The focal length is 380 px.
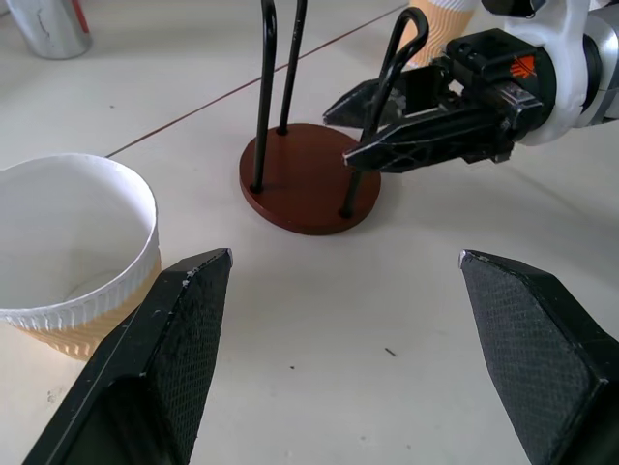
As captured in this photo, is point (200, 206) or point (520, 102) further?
point (200, 206)

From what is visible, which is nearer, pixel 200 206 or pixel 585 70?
pixel 585 70

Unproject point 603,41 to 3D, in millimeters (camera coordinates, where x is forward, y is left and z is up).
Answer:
(180, -141, 93)

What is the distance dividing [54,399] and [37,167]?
109 millimetres

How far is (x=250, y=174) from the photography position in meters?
0.269

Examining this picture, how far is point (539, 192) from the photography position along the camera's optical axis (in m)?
0.305

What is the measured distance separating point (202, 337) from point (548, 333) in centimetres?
6.5

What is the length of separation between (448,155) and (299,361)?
0.133 m

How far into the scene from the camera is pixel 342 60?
0.383 m

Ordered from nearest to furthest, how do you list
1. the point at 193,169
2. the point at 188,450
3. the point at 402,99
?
the point at 188,450 < the point at 402,99 < the point at 193,169

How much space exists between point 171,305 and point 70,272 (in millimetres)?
173

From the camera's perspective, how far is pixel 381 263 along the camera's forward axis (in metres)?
0.250

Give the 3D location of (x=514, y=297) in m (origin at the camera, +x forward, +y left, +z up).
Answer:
(0.078, -0.042, -0.013)

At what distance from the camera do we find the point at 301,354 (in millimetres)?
209

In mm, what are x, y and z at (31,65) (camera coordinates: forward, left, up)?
(313, 232, 141)

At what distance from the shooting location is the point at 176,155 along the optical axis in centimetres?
28.0

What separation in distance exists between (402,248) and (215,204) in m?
0.131

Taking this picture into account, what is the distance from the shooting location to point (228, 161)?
0.933 feet

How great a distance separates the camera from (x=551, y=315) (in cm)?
6.7

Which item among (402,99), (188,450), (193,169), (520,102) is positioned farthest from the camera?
(193,169)

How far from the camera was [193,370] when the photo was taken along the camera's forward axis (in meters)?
0.073

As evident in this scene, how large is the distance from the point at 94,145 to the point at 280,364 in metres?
0.206
